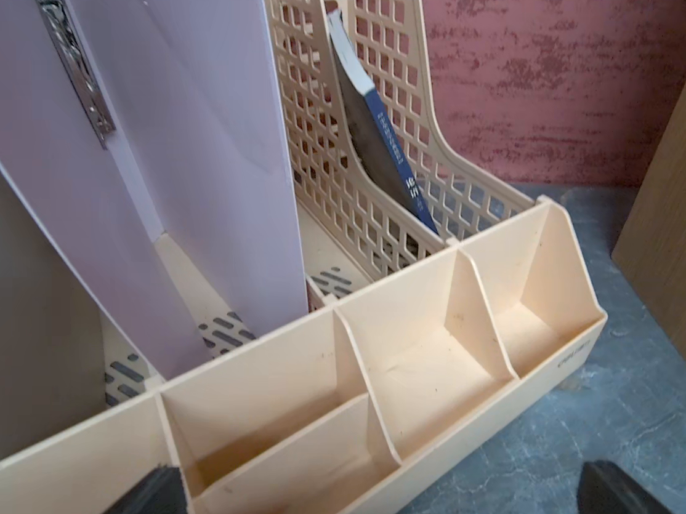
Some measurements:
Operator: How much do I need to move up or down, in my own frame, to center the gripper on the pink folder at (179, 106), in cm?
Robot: up 5.2 centimetres
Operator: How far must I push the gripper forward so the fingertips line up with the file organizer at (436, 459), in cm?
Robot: 7.7 centimetres
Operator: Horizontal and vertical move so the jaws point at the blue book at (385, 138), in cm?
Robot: right 0.1 centimetres, up 3.7 centimetres
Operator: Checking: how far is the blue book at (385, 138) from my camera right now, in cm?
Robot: 22.5 centimetres
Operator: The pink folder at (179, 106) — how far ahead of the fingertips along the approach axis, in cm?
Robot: 17.1 centimetres
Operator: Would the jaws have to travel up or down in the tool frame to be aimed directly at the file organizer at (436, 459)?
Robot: down
